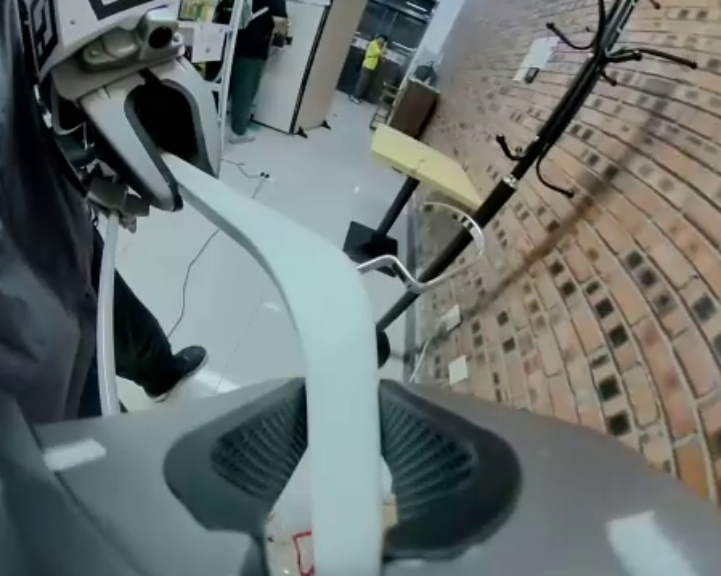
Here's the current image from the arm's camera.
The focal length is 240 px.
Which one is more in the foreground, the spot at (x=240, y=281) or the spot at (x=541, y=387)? The spot at (x=541, y=387) is nearer.
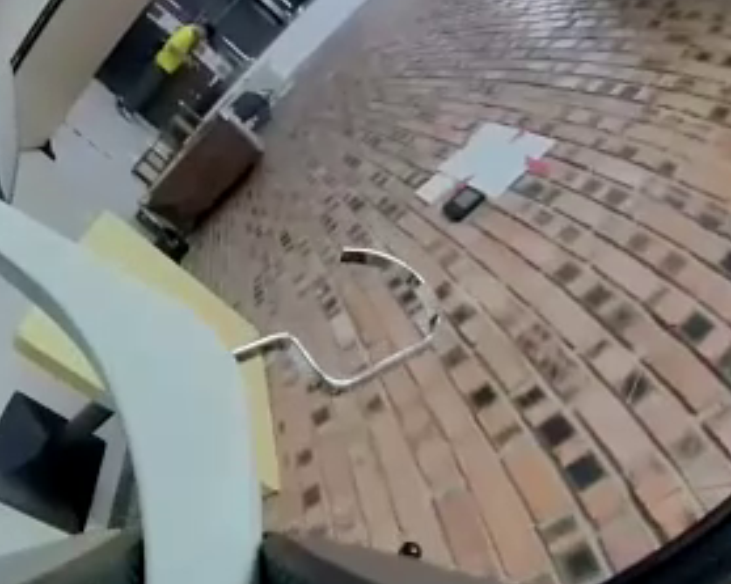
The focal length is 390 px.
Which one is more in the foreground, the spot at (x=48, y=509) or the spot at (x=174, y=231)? The spot at (x=48, y=509) is nearer.
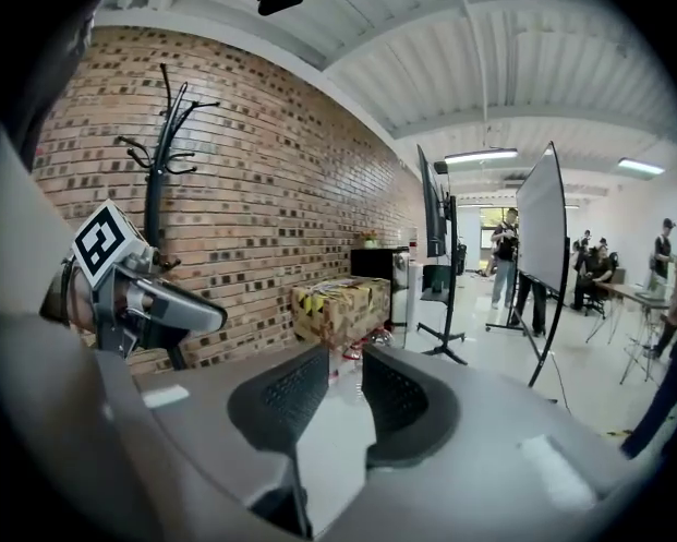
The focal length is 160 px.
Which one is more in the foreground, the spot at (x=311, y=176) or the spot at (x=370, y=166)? The spot at (x=311, y=176) is nearer.
